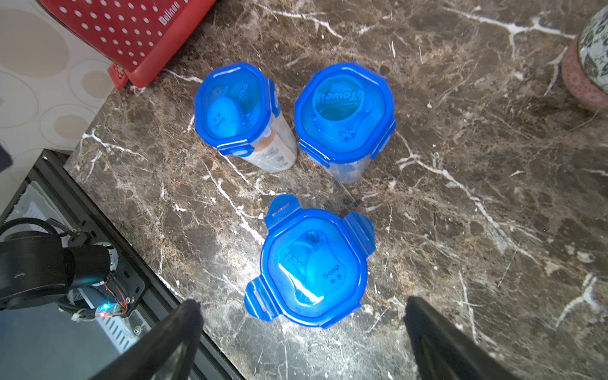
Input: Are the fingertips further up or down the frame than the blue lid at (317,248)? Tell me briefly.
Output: The fingertips are further down in the frame.
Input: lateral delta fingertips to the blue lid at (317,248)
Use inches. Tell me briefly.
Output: Best guess: 0.4 inches to the right.
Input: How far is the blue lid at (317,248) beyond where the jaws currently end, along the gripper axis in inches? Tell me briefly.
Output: Estimated 2.9 inches.
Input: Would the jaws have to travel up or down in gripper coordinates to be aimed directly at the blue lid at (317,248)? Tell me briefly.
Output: The gripper should go down.
